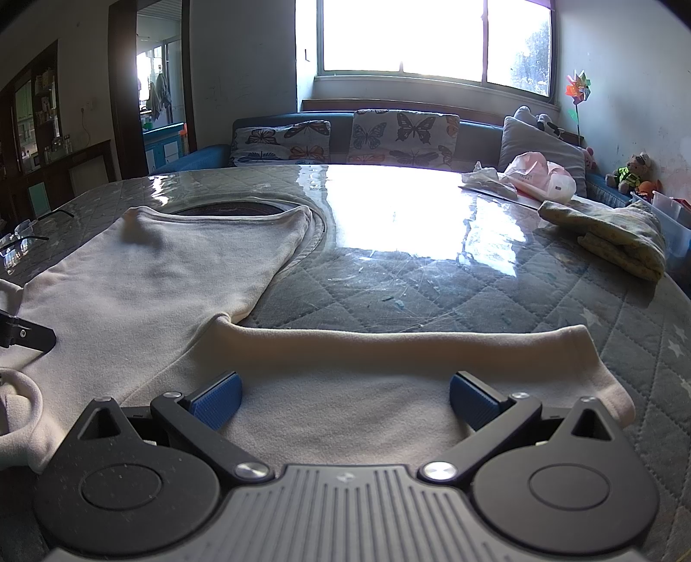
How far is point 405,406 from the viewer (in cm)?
13.3

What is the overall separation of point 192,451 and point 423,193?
402 mm

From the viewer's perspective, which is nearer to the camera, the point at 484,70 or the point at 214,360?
the point at 214,360

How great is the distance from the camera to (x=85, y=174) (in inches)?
79.64

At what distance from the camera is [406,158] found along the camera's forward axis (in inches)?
63.30

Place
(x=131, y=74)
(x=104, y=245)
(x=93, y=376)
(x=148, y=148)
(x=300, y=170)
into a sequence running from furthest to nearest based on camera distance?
(x=148, y=148), (x=131, y=74), (x=300, y=170), (x=104, y=245), (x=93, y=376)

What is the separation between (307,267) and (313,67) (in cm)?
253.3

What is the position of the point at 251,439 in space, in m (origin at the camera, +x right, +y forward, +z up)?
(-0.037, 0.115, -0.056)

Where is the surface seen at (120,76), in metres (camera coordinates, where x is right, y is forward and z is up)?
(-1.834, 1.620, 1.815)

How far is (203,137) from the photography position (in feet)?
6.21

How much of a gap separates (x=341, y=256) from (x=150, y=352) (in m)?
0.15

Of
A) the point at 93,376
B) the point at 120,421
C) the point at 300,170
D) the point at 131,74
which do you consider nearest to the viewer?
the point at 120,421

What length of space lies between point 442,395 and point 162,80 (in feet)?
14.86

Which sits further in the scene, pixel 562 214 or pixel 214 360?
pixel 562 214

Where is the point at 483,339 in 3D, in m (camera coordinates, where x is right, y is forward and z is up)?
(0.070, 0.151, -0.020)

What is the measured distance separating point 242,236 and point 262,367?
0.546 ft

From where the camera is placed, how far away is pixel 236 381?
0.423 feet

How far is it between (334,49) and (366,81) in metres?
0.45

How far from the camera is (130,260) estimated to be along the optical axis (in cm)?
25.2

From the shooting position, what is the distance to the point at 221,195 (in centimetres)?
40.5

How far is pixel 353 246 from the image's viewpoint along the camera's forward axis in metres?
0.26

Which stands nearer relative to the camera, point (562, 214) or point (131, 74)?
point (562, 214)

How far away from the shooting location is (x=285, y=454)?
111 millimetres
